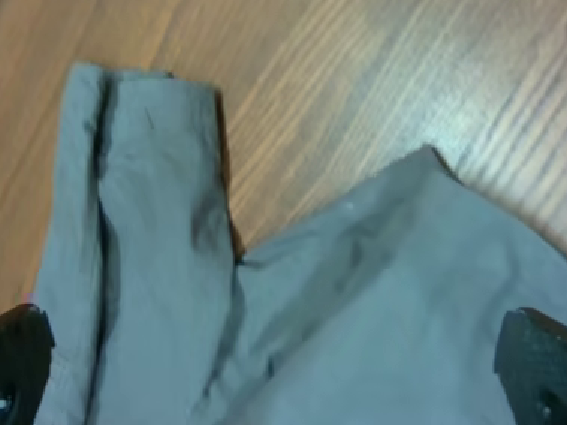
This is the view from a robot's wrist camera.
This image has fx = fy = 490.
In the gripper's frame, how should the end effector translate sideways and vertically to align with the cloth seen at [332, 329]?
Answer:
right: 4.1 cm / down: 18.8 cm
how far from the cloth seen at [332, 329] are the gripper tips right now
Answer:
27.2 cm
